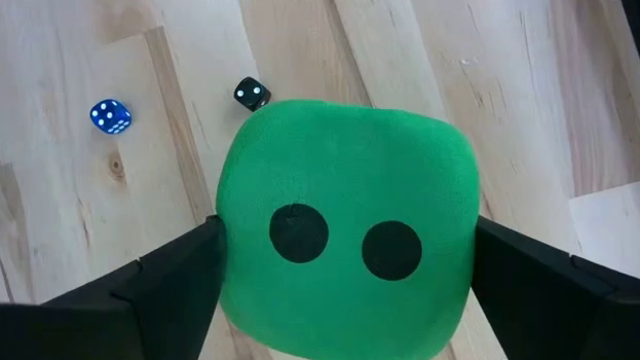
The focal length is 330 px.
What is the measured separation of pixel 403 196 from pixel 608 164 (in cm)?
13.3

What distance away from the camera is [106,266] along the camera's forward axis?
0.180 meters

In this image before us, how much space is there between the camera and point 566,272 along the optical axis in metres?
0.067

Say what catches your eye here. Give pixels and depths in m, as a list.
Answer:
- green die [347,225]: 0.088 m

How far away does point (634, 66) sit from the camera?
0.153 meters

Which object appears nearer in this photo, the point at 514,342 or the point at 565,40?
the point at 514,342

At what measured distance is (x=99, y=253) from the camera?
18.0 cm

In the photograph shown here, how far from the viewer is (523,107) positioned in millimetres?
158

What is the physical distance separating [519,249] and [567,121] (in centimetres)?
11.4

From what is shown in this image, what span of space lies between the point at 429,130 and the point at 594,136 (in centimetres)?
12.1

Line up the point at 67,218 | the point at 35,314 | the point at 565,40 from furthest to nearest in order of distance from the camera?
the point at 67,218 → the point at 565,40 → the point at 35,314

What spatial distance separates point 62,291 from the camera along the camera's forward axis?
18.3 centimetres

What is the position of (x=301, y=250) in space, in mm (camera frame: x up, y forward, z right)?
(-19, 90, -5)

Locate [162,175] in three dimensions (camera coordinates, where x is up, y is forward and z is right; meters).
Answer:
(0.002, 0.176, -0.083)

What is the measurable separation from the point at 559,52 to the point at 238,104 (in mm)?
157

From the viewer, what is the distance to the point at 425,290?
86 millimetres

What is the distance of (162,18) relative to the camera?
17.5cm

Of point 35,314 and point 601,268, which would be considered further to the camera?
point 601,268
